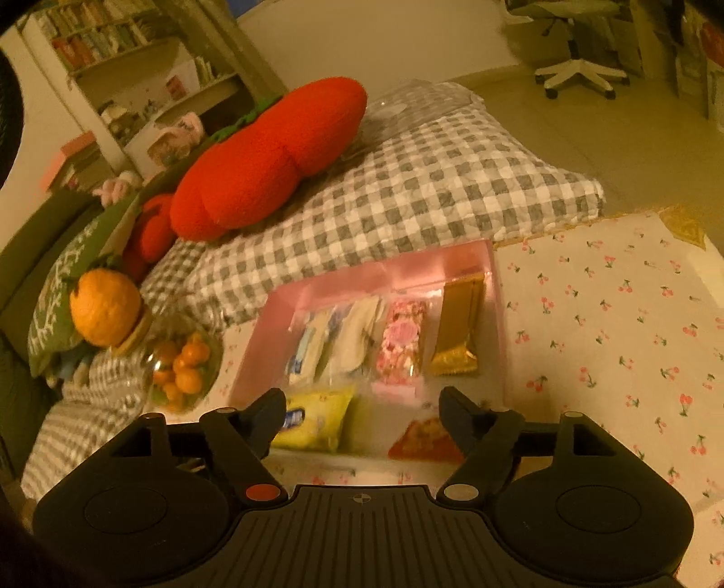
**whats closer to the camera the checked quilt located at <407, 195> or the gold pack located at <457, 326>**
the gold pack

**Find the distance between the red-orange pack located at <423, 441> and the camera. Report lengths in m.**
roughly 0.200 metres

**Tell me the distance between the camera and the red pumpkin cushion located at <267, 158>. Report lengths in m.**
roughly 0.364 metres

**Could you estimate how far point <539, 127> is from the camera (m)?**
roughly 1.110 metres

